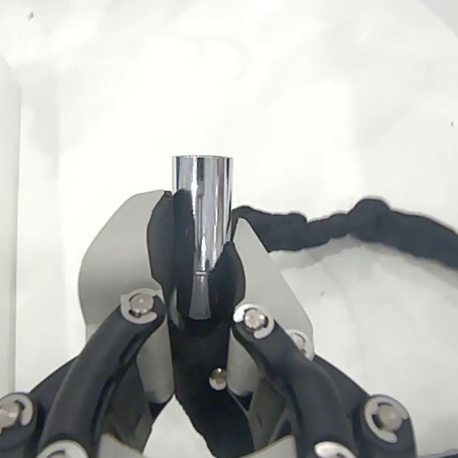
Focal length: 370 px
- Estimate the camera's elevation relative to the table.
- It's 21.0 centimeters up.
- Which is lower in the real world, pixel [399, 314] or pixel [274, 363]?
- It's pixel [399, 314].
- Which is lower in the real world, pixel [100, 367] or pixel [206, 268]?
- It's pixel [206, 268].
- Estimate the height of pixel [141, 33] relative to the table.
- Its height is 0.0 centimeters.
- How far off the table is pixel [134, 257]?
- It's 12.6 centimeters up.
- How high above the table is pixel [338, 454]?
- Its height is 13.6 centimeters.
